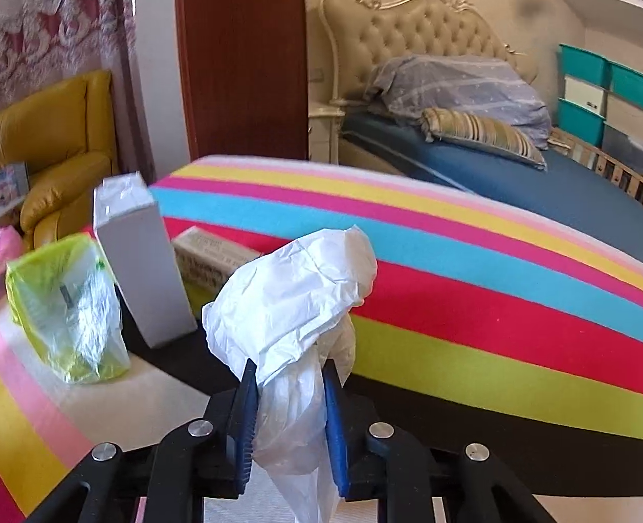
At which pixel can you see any bag, and how far away, in inches? It may not be in the frame, in which case answer "null". -> (67, 302), 5.4 inches
I wonder if the surface at (175, 150) is further away from the camera than the surface at (525, 438). -> yes
